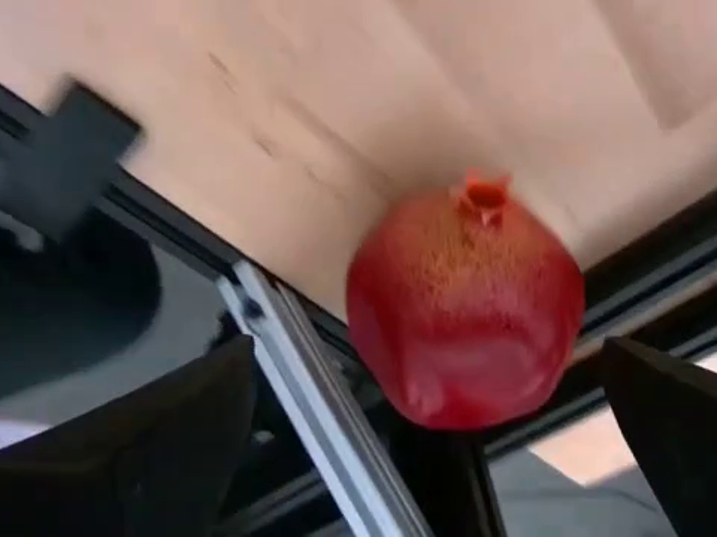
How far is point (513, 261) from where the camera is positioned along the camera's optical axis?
0.478 ft

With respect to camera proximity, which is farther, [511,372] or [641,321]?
[641,321]

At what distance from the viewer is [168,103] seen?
0.155 m

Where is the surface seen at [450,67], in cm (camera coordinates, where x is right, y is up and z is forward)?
(2.9, 6.2, 14.9)

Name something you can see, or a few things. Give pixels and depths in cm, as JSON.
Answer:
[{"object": "red pomegranate", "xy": [468, 305], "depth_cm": 14.4}]

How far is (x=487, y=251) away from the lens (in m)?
0.146

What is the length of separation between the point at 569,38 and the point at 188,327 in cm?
17.9

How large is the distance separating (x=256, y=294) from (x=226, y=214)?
1.31 inches

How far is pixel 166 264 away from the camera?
190mm

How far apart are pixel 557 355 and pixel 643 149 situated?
0.082m

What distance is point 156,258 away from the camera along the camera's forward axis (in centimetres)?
18.8

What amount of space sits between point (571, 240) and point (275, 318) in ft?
0.400

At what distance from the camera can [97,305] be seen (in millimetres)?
201

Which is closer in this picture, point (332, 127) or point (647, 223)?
point (332, 127)

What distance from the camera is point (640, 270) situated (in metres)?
0.194

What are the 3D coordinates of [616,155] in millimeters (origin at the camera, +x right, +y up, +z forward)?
(93, 41, 168)

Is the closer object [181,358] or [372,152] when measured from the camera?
[372,152]

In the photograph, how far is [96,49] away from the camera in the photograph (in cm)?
14.6
